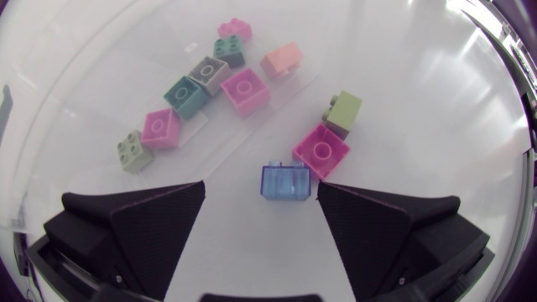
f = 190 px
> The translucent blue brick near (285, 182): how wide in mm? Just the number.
22
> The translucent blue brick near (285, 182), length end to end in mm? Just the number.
31
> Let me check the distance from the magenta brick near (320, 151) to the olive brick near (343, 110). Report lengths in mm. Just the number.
35
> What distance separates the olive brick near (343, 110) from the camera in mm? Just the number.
129
